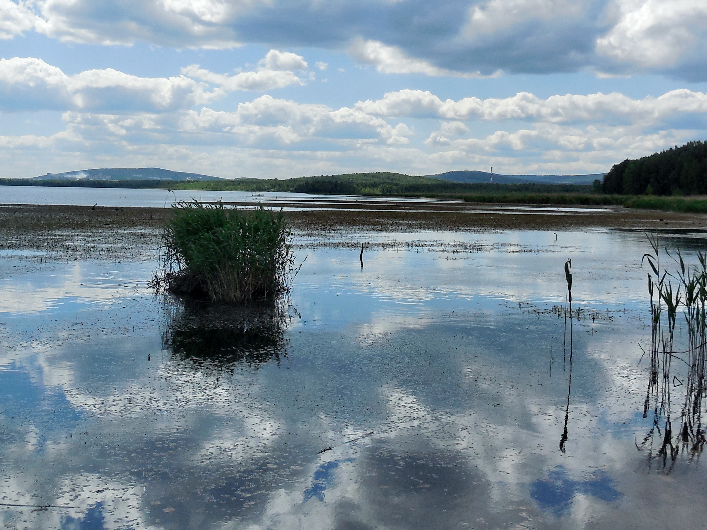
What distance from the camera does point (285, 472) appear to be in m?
5.66

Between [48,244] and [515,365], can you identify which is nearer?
[515,365]

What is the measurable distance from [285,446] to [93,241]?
20.0 m

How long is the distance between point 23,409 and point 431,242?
20.0 meters

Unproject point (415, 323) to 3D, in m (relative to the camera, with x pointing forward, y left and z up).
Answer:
(11.45, -0.94, -0.89)

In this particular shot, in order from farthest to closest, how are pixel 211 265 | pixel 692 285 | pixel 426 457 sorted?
pixel 211 265
pixel 692 285
pixel 426 457

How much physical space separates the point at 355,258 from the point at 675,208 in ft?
165

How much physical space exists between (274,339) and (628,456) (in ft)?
17.8

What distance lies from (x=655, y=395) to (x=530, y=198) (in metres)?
69.8

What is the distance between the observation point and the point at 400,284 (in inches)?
615

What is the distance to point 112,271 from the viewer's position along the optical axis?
17.1m

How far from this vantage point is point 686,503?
17.3 feet

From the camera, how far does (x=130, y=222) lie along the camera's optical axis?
114ft

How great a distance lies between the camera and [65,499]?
516cm

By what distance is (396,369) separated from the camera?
28.7ft

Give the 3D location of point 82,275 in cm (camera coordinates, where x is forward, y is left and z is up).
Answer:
(1628, 578, -22)

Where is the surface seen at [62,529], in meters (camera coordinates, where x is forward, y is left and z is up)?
(4.71, 1.77, -1.61)

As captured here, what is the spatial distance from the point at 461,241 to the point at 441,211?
25.3m

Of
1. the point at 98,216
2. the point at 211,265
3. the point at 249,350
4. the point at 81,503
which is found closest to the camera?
the point at 81,503

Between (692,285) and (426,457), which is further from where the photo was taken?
(692,285)

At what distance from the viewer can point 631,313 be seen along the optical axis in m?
12.7

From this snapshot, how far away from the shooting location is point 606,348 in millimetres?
10039

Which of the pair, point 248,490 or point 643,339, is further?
point 643,339
